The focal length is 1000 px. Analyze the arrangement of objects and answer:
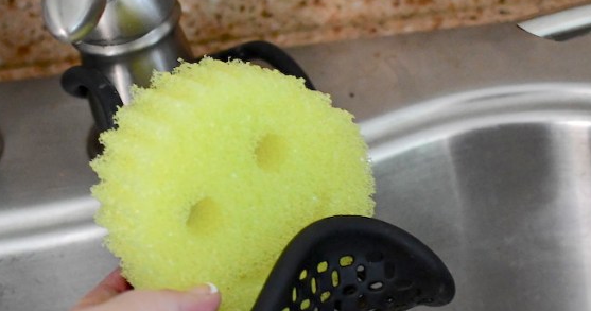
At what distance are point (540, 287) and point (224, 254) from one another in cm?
25

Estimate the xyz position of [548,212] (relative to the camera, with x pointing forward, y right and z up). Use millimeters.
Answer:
(591, 147, -34)

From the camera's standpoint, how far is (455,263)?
599mm

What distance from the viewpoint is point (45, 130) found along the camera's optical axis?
2.07ft

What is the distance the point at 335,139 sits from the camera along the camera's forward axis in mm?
454

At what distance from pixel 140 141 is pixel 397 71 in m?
0.25

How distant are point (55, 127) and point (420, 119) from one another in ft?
0.75

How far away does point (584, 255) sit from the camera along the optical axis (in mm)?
596

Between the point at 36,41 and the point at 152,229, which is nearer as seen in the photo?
the point at 152,229

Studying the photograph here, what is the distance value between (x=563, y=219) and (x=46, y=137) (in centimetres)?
32

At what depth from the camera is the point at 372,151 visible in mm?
573

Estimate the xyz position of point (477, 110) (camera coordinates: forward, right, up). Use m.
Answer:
(0.59, 0.11, 0.03)

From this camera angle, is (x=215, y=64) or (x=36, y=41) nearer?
(x=215, y=64)

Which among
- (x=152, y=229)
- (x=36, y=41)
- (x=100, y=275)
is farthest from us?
(x=36, y=41)

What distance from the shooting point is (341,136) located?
457 mm

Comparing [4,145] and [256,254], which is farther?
[4,145]

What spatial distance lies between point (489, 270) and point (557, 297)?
0.04 meters

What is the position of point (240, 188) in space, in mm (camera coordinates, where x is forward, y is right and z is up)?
(434, -24, -14)

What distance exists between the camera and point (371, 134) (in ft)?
1.92

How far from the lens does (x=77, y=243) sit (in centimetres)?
56

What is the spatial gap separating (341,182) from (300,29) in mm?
230

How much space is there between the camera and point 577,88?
22.9 inches

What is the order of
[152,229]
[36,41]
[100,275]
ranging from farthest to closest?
[36,41]
[100,275]
[152,229]
